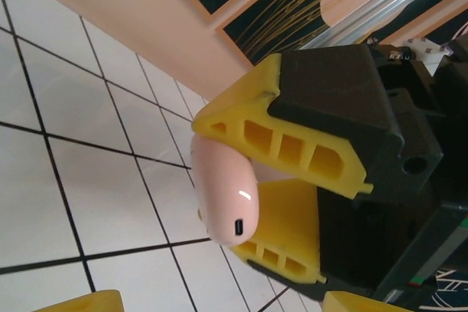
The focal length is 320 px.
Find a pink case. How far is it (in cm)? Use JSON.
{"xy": [225, 183], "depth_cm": 11.1}
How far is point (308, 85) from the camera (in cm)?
9.8
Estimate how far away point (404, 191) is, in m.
0.092
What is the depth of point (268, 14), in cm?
56.6
